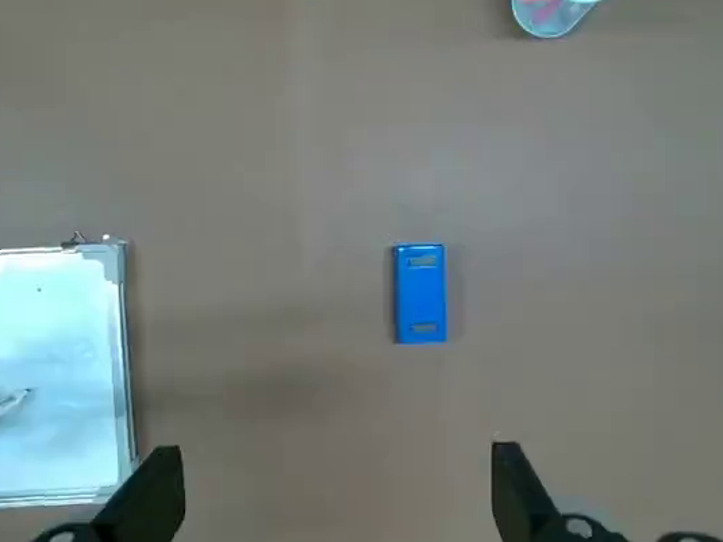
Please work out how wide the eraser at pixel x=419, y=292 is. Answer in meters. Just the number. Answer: 0.057
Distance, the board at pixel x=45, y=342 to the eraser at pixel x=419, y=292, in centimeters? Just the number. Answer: 42.7
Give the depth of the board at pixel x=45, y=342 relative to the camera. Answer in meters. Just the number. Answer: 0.590
